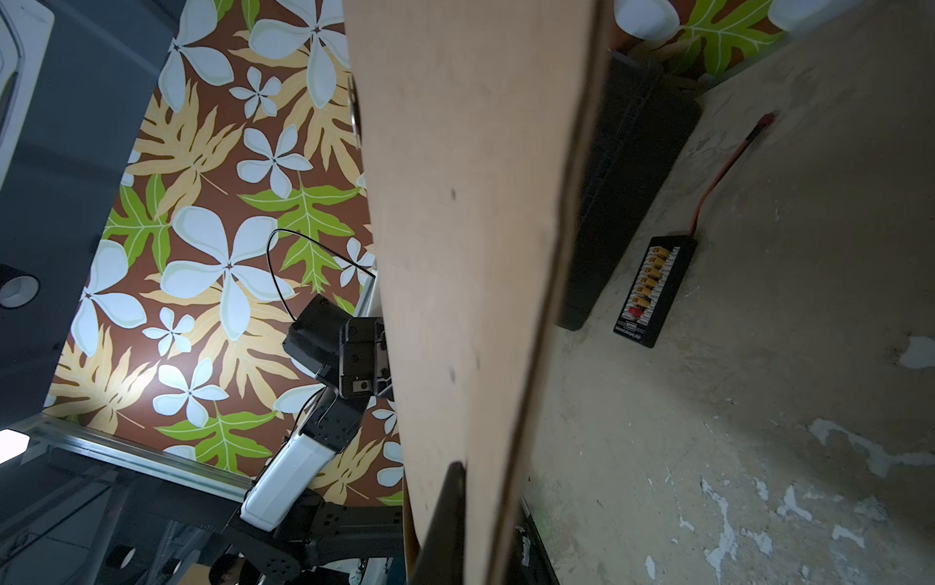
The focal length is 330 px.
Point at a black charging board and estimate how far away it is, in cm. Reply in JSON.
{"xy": [663, 266], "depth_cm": 44.1}
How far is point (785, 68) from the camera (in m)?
0.392
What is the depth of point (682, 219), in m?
0.464
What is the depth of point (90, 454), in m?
0.680
